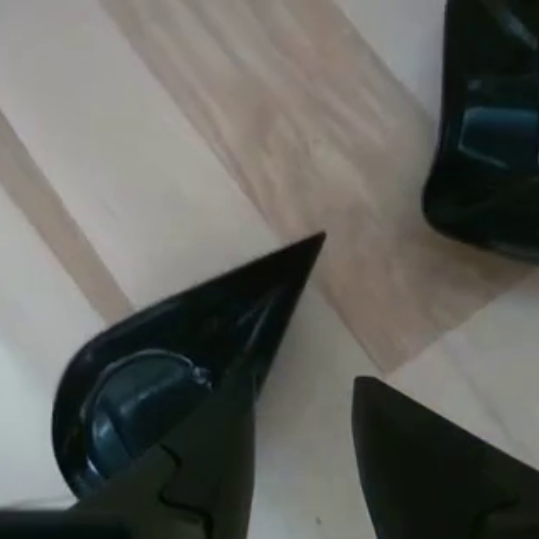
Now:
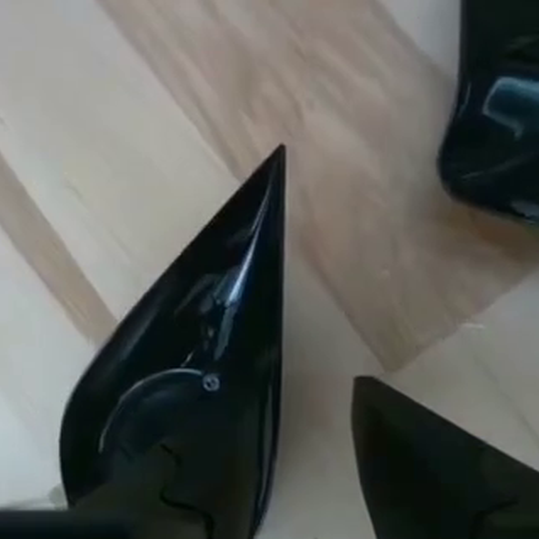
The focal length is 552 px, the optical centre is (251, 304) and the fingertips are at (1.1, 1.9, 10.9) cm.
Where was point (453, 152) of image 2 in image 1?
[435, 191]
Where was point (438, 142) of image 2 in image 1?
[424, 179]
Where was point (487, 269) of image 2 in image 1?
[466, 288]
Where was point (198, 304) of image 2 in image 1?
[215, 318]
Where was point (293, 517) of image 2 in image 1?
[292, 496]
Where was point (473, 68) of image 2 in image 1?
[452, 117]
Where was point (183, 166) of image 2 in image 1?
[204, 191]
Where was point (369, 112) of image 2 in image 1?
[367, 150]
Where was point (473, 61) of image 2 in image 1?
[452, 111]
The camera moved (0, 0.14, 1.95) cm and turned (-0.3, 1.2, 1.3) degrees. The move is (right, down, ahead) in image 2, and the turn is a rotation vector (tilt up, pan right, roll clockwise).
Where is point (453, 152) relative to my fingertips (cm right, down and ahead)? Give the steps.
Match in image 1: (435, 191)
Lens distortion: small
With the camera's turn undone = (435, 191) rotated by (0.3, -1.2, -1.3) degrees = (420, 185)
Shift in x = 420 - 453 = -33 px
Pixels from centre = 420 - 251 = 169 px
Depth = (focal length * move right - pixels from centre * move ahead) / shift = (552 * 0 - 169 * 1.95) / (-33) = (0 - 329.55) / (-33) = -329.55 / (-33) = 10.0 cm
Right of the camera = (x - centre x) * depth / focal length = (453 - 251) * 10.0 / 552 = 3.7 cm
Down from the camera = (y - centre y) * depth / focal length = (152 - 304) * 10.0 / 552 = -2.8 cm
From the fingertips = (right, down, depth) - fingertips = (3.7, -2.8, 10.0) - (1.1, 1.9, 10.9) = (2.6, -4.7, -0.9) cm
Between the fingers? no
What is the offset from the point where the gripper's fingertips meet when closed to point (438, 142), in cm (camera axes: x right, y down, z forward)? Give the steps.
Match in image 1: (424, 179)
Lens distortion: small
With the camera's turn undone = (424, 179) rotated by (0.3, -1.2, -1.3) degrees = (409, 173)
Shift in y = 173 - 142 = 31 px
Pixels from centre = 173 - 304 = -131 px
Depth = (focal length * move down - pixels from centre * move ahead) / shift = (552 * 0.14 - (-131) * 1.95) / 31 = (77.28 - (-255.45)) / 31 = 332.73 / 31 = 10.7 cm
Right of the camera = (x - centre x) * depth / focal length = (438 - 251) * 10.7 / 552 = 3.6 cm
Down from the camera = (y - centre y) * depth / focal length = (142 - 304) * 10.7 / 552 = -3.1 cm
From the fingertips = (right, down, depth) - fingertips = (3.6, -3.1, 10.7) - (1.1, 1.9, 10.9) = (2.5, -5.0, -0.2) cm
Between the fingers? no
